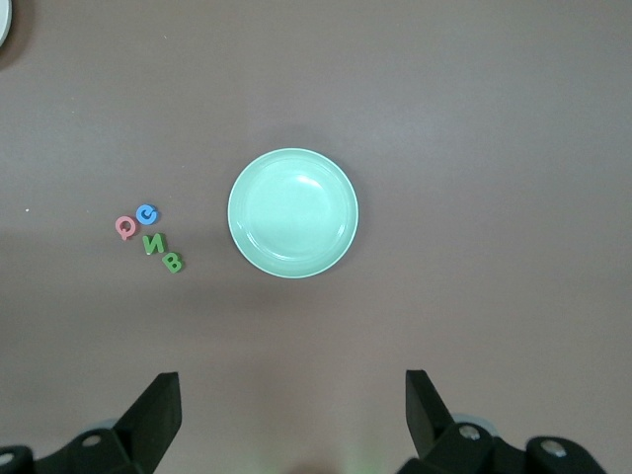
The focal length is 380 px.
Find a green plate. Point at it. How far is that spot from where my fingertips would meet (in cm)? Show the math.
Where the fingertips would meet: pixel (293, 377), depth ~ 16.4 cm
Green plate: pixel (294, 213), depth ~ 60.1 cm
Ahead = object depth - fingertip depth = 60.1 - 16.4 = 43.7 cm
Right of the fingertips ~ -2.6 cm
Down from the fingertips ~ -9.9 cm
Straight-line distance = sqrt(ahead**2 + right**2 + down**2) = sqrt(43.7**2 + (-2.6)**2 + (-9.9)**2) = 44.9 cm
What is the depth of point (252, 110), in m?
0.58
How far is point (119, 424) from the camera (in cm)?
11.3
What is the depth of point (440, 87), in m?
0.57
